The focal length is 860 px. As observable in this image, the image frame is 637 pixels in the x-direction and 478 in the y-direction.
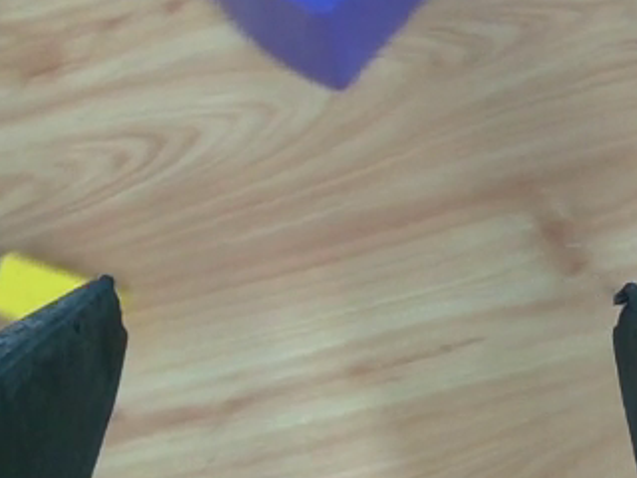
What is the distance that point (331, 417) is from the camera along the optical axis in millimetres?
369

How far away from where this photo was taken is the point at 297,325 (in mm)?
378

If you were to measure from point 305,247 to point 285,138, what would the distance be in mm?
51

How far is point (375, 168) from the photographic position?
0.385m

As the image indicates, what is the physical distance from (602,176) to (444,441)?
13.3 cm

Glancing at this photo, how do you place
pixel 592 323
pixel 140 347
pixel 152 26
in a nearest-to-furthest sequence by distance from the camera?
pixel 592 323, pixel 140 347, pixel 152 26

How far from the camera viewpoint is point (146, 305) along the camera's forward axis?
38.9 cm

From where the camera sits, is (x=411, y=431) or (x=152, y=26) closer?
(x=411, y=431)

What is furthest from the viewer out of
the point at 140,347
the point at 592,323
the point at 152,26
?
the point at 152,26

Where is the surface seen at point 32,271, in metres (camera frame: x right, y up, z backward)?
(-0.120, -0.014, -0.372)

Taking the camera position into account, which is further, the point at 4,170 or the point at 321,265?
the point at 4,170

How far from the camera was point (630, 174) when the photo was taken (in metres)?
0.368

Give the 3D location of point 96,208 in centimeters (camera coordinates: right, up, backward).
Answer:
(-10.1, 1.4, -40.0)

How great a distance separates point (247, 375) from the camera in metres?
0.377

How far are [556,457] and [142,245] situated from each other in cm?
20.1

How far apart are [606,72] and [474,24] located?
0.063 m

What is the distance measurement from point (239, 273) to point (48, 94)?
128mm

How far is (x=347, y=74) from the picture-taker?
382mm

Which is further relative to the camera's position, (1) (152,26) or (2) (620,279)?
(1) (152,26)

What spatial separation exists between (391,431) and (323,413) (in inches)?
1.17

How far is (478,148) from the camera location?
0.380 meters

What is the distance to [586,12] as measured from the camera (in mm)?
383

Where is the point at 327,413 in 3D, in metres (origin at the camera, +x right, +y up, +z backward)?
(0.004, -0.074, -0.370)
